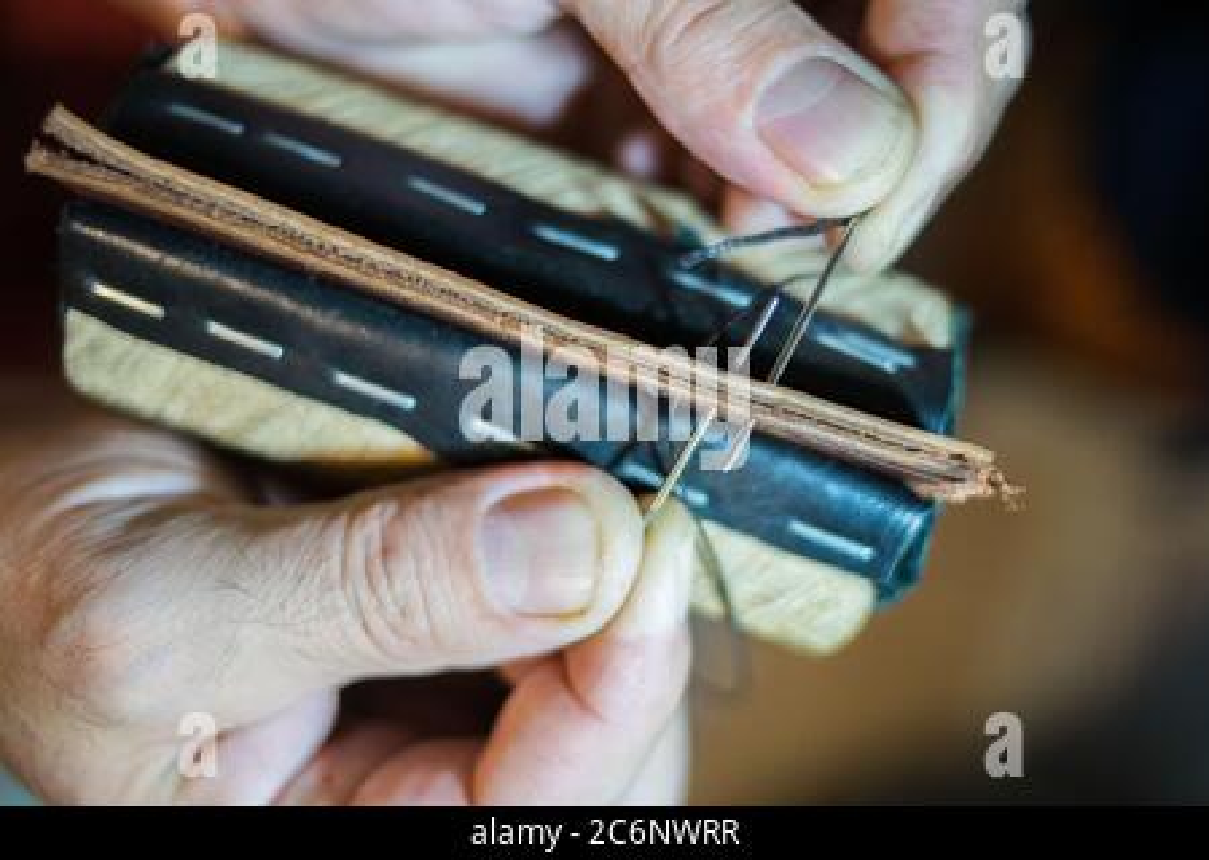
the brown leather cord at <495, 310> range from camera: 8.4 inches
